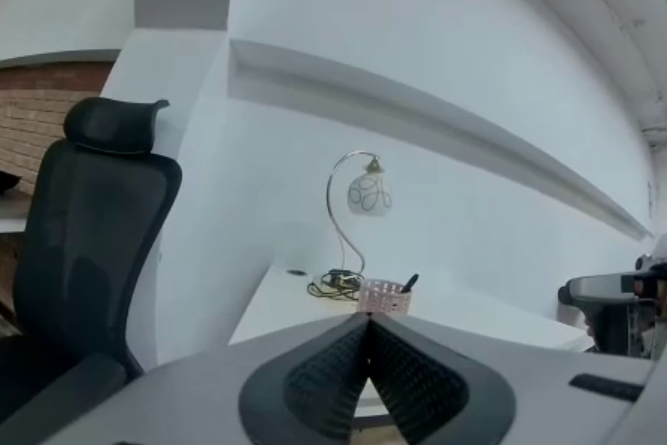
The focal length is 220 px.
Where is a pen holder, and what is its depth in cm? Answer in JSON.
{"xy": [376, 294], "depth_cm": 33.4}
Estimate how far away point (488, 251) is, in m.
1.042
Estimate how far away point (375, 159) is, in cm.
67.4
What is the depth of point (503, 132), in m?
0.954
